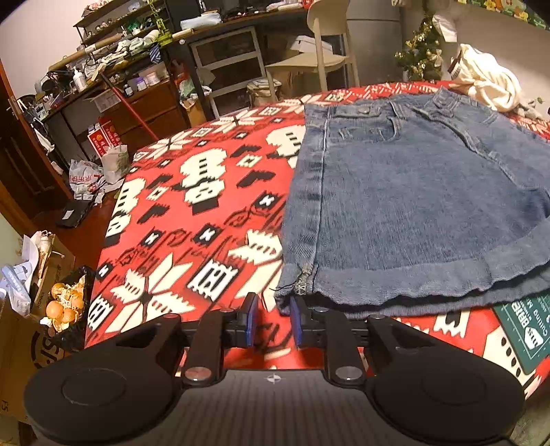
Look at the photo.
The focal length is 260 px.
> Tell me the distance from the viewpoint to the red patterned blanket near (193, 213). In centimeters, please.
Somewhere near 26.7 cm.
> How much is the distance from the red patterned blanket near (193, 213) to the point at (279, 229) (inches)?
About 4.0 in, straight-line.
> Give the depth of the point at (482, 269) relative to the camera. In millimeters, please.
150 mm from the camera.
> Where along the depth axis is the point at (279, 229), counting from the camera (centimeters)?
I'd estimate 22.8 cm.
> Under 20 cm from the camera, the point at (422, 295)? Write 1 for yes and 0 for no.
1
